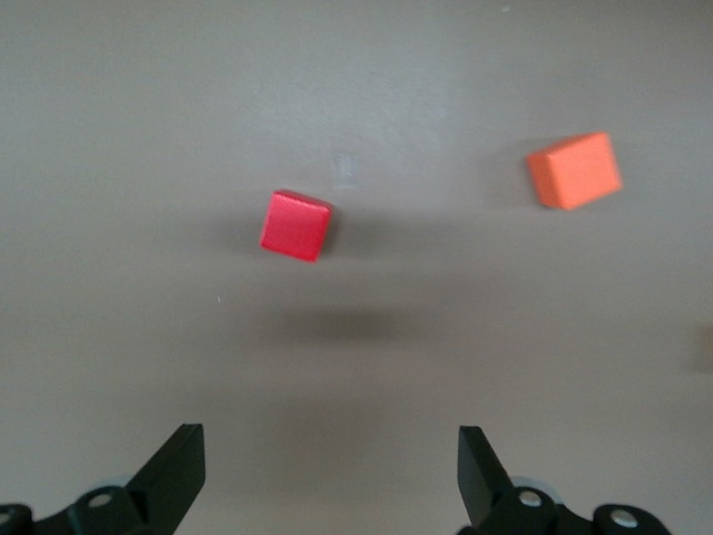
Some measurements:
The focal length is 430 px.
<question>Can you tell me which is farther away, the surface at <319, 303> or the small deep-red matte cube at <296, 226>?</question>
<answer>The surface at <319, 303>.</answer>
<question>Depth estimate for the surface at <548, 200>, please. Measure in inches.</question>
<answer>14.9 inches.</answer>
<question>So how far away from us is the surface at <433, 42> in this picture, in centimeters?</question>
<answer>37.4 centimeters.</answer>
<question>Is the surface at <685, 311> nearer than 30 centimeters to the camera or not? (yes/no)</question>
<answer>No.</answer>
